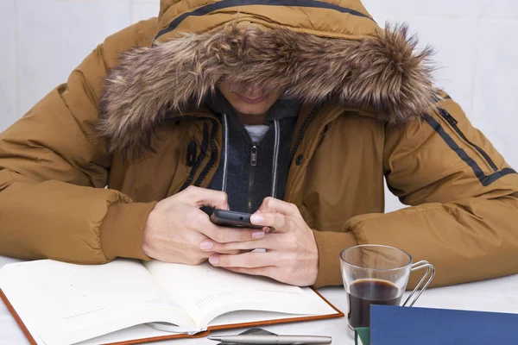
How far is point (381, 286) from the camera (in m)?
0.870
